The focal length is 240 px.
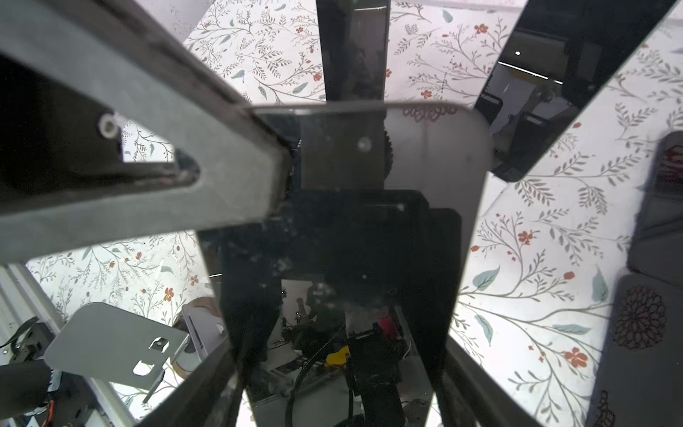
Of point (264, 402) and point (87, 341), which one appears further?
point (87, 341)

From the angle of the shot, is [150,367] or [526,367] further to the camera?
[150,367]

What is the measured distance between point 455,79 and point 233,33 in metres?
0.466

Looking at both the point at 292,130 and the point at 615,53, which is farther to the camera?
the point at 615,53

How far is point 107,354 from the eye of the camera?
0.234m

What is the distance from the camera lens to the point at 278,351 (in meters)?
0.076

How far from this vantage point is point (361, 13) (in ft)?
0.674

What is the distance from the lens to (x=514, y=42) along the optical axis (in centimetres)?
18.1

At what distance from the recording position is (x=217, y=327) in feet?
0.778

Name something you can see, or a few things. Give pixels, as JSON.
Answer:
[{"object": "glossy screen", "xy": [351, 240]}]

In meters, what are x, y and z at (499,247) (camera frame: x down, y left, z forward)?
(0.041, -0.174, 0.259)

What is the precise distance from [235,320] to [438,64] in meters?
0.401

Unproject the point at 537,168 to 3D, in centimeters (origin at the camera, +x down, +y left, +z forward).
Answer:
(-4.2, -22.7, 27.3)

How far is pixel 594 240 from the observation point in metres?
0.239

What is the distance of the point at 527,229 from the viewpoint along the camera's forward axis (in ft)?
0.846

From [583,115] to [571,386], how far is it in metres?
0.270

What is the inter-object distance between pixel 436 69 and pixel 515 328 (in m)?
0.325

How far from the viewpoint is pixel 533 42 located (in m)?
0.173
